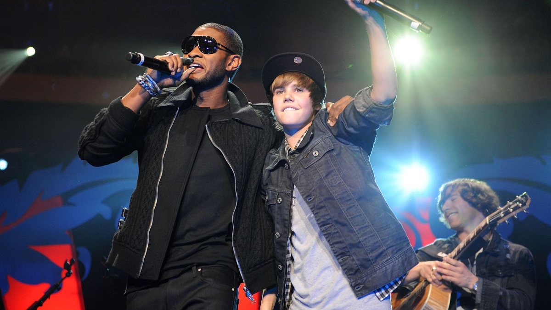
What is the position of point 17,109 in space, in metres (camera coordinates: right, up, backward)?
(-3.91, 0.69, -6.40)

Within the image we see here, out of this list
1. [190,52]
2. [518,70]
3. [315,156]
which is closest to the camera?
[315,156]

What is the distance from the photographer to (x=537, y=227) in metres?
5.46

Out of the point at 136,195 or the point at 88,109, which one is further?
the point at 88,109

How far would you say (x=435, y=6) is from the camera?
5.50 m

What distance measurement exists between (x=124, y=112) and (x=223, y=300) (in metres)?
1.07

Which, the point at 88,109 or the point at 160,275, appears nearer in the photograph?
the point at 160,275

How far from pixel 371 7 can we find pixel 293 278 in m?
1.34

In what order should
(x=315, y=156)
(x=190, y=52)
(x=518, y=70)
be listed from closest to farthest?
(x=315, y=156)
(x=190, y=52)
(x=518, y=70)

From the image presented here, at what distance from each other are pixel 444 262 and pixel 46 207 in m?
5.53

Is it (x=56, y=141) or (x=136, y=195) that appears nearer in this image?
(x=136, y=195)

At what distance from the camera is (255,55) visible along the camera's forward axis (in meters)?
6.19

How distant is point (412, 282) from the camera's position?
13.3 ft

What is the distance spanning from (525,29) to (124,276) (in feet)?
21.4

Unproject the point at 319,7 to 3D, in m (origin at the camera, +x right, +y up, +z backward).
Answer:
(0.61, 2.02, -5.79)

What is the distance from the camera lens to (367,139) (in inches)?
85.3

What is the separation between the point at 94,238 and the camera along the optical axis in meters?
6.29

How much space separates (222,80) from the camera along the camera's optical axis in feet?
8.85

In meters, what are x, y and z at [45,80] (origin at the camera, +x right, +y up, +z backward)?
(-3.50, 1.13, -6.43)

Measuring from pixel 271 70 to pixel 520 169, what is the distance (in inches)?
182

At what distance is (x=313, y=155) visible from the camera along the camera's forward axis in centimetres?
213

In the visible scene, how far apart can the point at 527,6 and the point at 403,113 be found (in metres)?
2.05

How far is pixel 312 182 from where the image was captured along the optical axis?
209 cm
